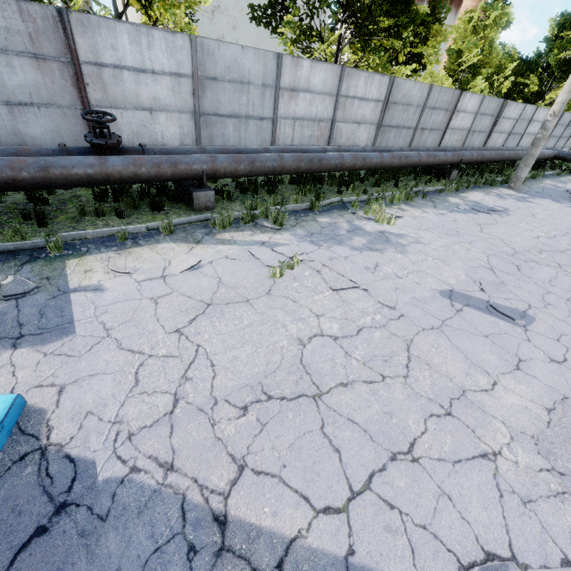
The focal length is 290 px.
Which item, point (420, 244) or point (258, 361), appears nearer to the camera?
point (258, 361)

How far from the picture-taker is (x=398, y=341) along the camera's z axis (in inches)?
168

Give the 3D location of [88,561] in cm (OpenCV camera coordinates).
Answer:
(-141, 197, 204)

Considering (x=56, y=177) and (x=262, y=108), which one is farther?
(x=262, y=108)

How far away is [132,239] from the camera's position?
584 centimetres

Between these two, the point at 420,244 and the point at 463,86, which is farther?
the point at 463,86

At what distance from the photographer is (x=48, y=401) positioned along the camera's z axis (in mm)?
2947

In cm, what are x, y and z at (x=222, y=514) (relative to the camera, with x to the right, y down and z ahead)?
(-52, 188, 235)

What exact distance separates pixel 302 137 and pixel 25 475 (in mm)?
12128

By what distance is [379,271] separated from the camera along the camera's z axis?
5918 millimetres

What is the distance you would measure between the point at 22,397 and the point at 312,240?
555 centimetres

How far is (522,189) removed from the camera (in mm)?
14273

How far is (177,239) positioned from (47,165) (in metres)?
2.59

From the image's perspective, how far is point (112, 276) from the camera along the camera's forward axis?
477 cm

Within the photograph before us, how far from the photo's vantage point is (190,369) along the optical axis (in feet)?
11.3

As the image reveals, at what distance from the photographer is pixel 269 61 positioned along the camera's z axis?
9.27 m

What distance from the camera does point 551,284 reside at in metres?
6.34

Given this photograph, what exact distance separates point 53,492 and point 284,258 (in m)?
4.57

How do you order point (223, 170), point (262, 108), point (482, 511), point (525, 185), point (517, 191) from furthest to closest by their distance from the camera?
point (525, 185) → point (517, 191) → point (262, 108) → point (223, 170) → point (482, 511)

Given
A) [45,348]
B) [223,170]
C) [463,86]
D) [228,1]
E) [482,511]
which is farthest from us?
[228,1]

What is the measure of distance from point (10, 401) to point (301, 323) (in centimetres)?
333

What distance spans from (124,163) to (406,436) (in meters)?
6.92

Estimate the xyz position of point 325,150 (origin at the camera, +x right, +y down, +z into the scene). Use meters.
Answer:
(1.38, -4.70, 9.94)
